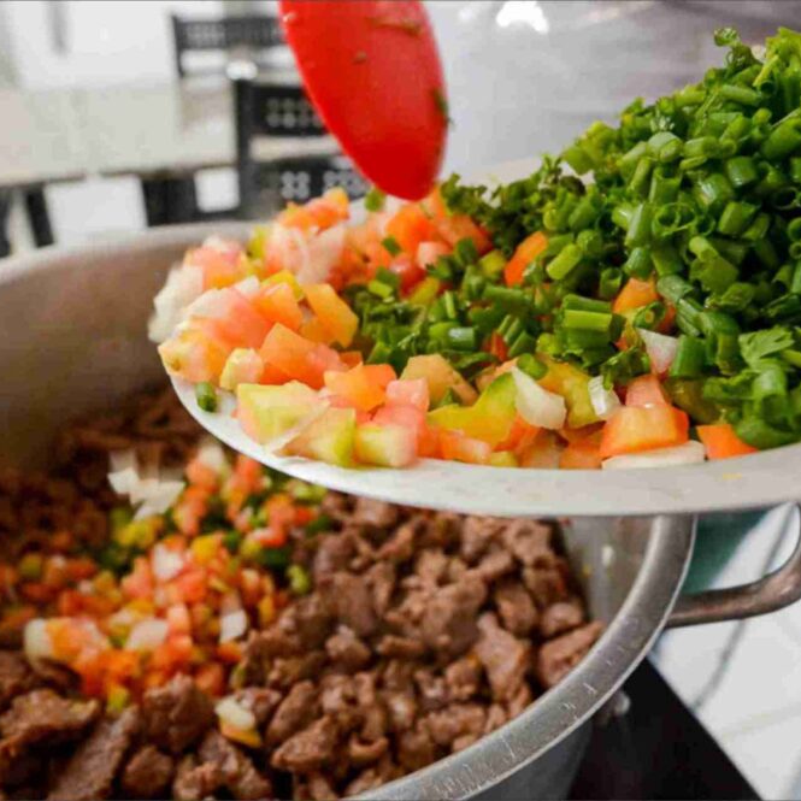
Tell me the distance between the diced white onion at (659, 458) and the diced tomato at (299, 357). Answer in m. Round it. Approximately 0.11 metres.
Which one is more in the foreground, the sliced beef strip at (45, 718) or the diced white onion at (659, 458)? The diced white onion.
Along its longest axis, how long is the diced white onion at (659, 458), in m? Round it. Approximately 0.03 metres.
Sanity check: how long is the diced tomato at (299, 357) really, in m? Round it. Approximately 0.02 metres.
